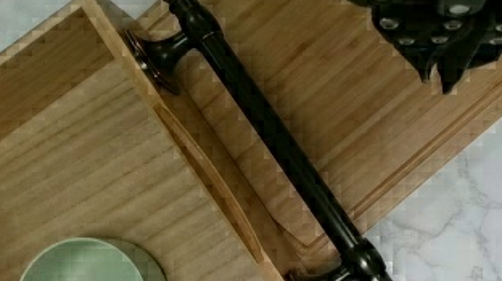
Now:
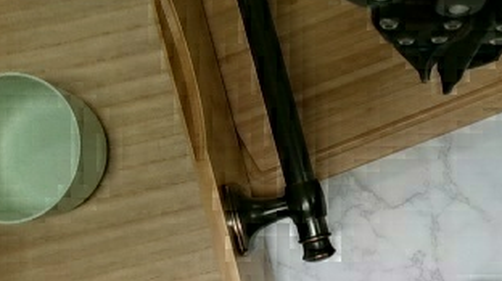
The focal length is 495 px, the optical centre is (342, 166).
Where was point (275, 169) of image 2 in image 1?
[319, 239]
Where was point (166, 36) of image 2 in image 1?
[191, 161]
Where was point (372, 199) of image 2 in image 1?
[415, 235]
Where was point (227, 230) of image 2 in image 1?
out of view
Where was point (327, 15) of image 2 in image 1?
[316, 87]
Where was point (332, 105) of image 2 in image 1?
[349, 163]
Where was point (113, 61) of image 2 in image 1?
[142, 196]
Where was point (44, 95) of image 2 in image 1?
[93, 250]
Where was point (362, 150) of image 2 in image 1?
[391, 194]
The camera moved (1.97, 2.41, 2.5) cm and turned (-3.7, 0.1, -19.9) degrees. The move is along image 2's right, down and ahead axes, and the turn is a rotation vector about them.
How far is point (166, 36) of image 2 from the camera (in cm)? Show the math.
Match in image 1: (191, 161)
Lens distortion: small
Corrected for the turn = (191, 161) rotated by (3.7, -0.1, 19.9) degrees = (205, 78)
Shift in y = 78 − 36 = 42 px
Pixels from centre = 78 − 166 = -88 px
Depth = (focal length × move down − pixels from centre × move ahead) / shift = (495 × 2.41 − (-88) × 2.5) / 42 = (1192.95 − (-220)) / 42 = 1412.95 / 42 = 33.6 cm
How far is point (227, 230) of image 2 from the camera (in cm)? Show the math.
Match in image 1: out of view, so can't triangulate
Estimated depth ≈ 32.2 cm
